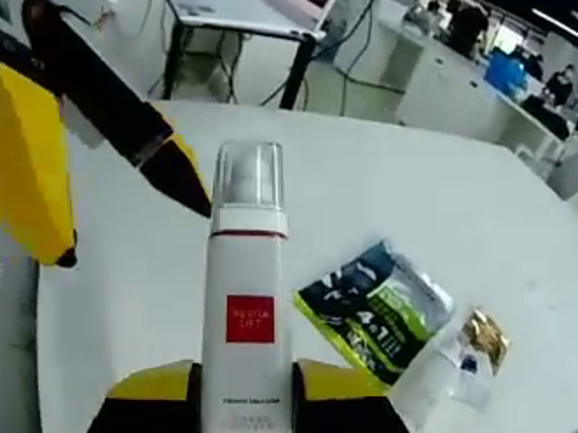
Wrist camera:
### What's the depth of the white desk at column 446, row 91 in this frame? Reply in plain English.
The scene depth at the white desk at column 446, row 91 is 243.0 centimetres.

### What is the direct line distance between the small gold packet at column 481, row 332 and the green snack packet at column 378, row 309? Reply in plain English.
The vector from the small gold packet at column 481, row 332 to the green snack packet at column 378, row 309 has a length of 13.6 centimetres.

